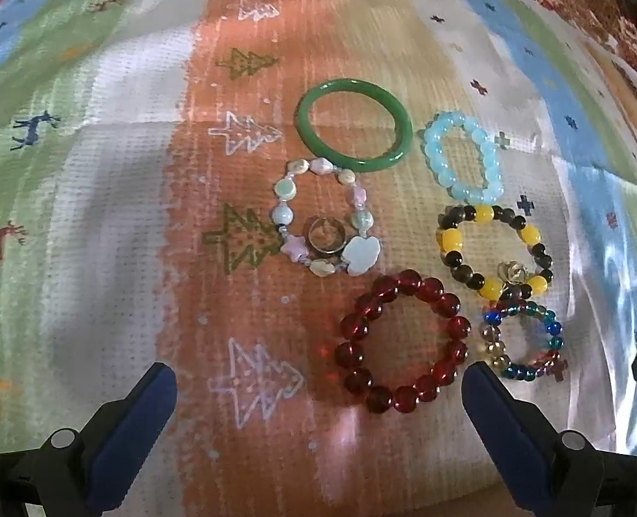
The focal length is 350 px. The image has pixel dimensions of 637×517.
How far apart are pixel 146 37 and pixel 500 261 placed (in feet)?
0.961

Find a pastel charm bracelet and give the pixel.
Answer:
(325, 216)

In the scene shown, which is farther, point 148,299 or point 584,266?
point 584,266

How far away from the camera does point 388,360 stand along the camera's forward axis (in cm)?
16.4

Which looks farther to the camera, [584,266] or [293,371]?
[584,266]

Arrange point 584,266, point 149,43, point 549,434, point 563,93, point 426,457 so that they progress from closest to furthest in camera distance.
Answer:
point 549,434, point 426,457, point 149,43, point 584,266, point 563,93

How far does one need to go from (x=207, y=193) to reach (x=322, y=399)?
0.117 metres

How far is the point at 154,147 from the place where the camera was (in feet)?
0.577

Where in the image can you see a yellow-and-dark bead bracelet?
(491,251)

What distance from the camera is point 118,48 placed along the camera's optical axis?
0.191 m

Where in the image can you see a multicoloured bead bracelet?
(524, 341)

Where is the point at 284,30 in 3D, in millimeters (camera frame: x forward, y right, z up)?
(235, -27, 180)

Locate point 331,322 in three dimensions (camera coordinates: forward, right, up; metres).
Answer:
(0.166, 0.006, -0.030)

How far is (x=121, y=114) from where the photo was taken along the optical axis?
178mm

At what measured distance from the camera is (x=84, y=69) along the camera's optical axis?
18.0 cm

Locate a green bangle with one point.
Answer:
[353, 124]

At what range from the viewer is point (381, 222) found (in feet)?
0.628

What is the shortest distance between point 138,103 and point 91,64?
62 millimetres

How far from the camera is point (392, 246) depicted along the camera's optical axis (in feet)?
0.615

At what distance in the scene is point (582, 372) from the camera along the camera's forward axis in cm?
18.6

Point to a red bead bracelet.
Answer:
(400, 341)

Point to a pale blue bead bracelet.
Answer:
(463,157)

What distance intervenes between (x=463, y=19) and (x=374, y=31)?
5.76 inches
